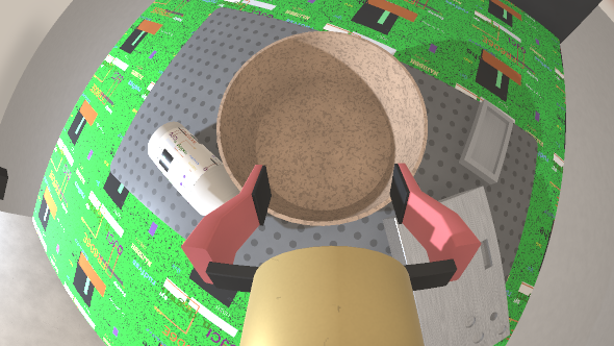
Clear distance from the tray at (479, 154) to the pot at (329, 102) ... 0.093 m
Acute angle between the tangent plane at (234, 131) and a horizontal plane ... 81 degrees
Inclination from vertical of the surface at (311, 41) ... 5 degrees
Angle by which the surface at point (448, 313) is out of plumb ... 90 degrees
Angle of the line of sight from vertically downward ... 13 degrees
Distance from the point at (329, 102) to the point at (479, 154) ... 0.222 m
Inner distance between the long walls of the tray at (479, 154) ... 0.046 m
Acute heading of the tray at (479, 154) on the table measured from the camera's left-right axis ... 57 degrees
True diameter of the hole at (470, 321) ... 0.015 m
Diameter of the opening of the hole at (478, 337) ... 0.016 m
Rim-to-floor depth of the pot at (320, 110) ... 0.083 m
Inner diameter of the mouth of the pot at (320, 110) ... 0.200 m
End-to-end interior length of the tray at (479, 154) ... 0.095 m
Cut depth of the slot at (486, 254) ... 0.011 m
